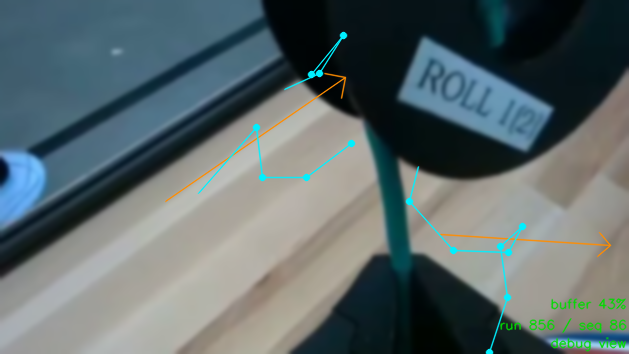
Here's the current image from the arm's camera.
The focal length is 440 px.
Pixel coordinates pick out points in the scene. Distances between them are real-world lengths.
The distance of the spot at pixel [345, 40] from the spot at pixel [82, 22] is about 232.1 cm.
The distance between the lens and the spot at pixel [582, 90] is 7.9 cm.
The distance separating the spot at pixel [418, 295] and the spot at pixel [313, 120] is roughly 34.1 cm.
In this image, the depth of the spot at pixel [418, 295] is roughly 8.4 cm.
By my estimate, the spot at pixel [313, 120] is 41.6 cm from the camera.
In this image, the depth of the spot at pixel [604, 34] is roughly 7.6 cm.
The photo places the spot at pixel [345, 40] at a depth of 6.2 cm.
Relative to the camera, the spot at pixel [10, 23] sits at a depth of 207.1 cm.
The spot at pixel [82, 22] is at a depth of 204.5 cm.
